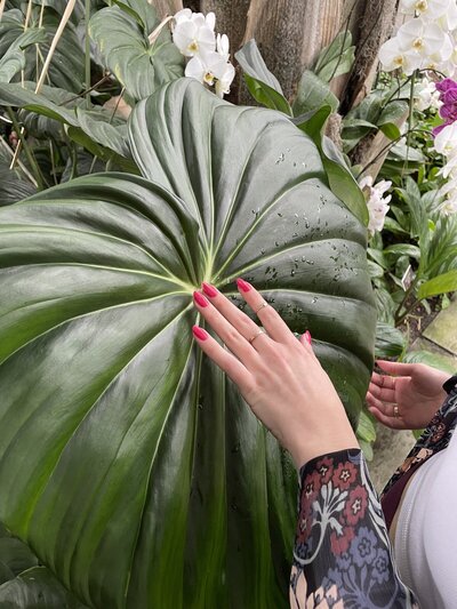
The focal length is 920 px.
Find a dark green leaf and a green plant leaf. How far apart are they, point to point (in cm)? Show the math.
Dark green leaf: at (135, 53), depth ≈ 176.6 cm
Green plant leaf: at (334, 162), depth ≈ 164.9 cm
Gap across the image ≈ 43.3 cm
Depth gap = 176.6 − 164.9 = 11.7 cm
Straight-line distance = √(gap across the image² + depth gap²) = √(43.3² + 11.7²) = 44.9 cm
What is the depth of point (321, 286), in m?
1.405
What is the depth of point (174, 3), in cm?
201.8
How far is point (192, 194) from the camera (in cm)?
137.8
